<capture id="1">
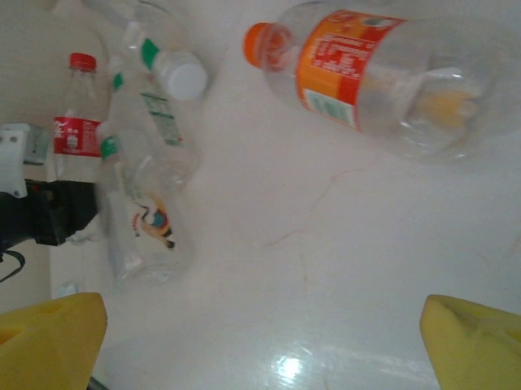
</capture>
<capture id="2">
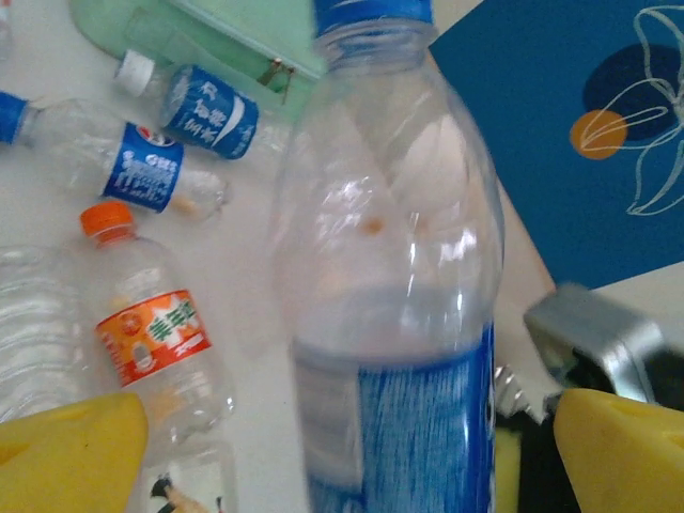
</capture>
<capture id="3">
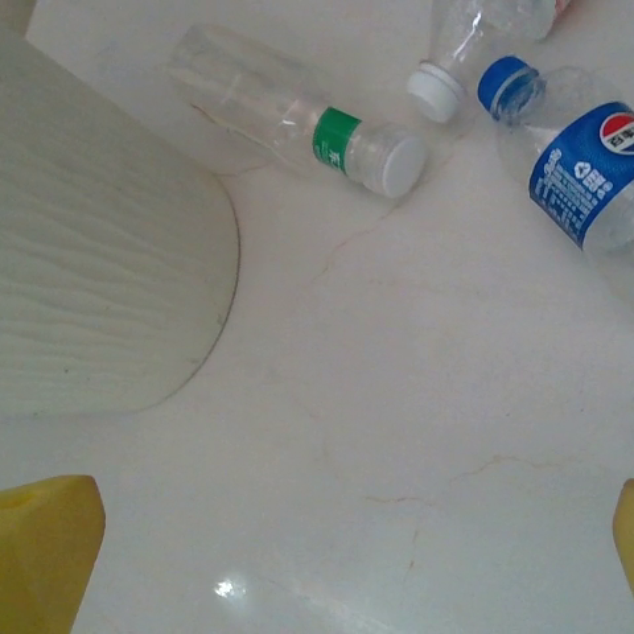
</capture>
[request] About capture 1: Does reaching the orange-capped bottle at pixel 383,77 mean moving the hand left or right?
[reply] right
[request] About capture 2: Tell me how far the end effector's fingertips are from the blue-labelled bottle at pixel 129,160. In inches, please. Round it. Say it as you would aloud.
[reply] ten inches
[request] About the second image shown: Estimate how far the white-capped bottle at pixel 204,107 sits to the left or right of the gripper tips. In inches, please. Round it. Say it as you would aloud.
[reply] left: five inches
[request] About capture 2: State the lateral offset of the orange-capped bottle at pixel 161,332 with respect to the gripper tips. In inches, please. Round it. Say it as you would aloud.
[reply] left: four inches
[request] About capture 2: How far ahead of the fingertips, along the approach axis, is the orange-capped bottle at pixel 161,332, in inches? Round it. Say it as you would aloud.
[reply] five inches
